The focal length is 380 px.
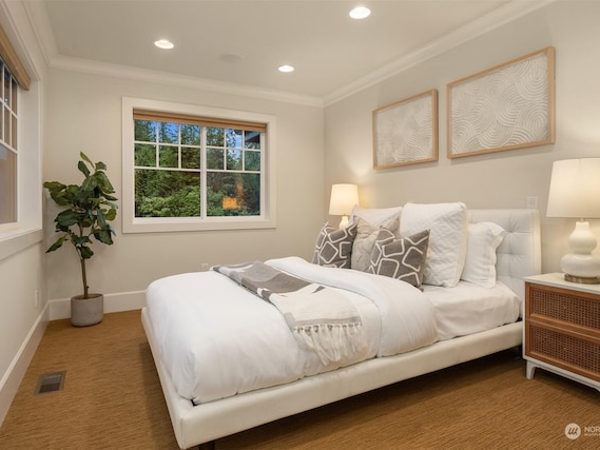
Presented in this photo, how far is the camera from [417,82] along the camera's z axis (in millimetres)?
3579

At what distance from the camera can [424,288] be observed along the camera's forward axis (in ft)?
8.31

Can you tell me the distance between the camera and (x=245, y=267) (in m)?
2.90

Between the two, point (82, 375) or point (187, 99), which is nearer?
point (82, 375)

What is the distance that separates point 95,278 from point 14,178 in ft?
4.29

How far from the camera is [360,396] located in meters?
2.14

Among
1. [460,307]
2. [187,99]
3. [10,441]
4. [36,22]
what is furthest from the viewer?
[187,99]

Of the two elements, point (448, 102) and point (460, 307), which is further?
point (448, 102)

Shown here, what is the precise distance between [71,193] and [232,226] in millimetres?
1699

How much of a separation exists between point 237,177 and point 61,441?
3387mm

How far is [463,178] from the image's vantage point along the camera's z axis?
3180mm

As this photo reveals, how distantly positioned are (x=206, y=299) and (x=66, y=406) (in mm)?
964

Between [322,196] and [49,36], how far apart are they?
3.31 meters

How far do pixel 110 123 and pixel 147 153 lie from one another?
1.56 feet

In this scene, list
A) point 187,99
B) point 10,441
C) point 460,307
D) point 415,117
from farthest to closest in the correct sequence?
point 187,99
point 415,117
point 460,307
point 10,441

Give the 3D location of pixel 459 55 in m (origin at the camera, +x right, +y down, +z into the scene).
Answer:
(1.36, -1.45, 3.18)

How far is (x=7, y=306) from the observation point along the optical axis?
2.19m

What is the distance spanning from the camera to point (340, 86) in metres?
4.49

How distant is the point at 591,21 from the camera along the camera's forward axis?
233cm

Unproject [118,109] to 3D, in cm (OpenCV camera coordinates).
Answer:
(-188, -121, 393)

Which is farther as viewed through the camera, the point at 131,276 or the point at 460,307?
the point at 131,276

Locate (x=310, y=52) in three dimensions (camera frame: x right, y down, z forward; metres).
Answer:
(0.10, -1.63, 3.53)

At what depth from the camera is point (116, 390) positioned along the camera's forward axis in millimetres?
2258
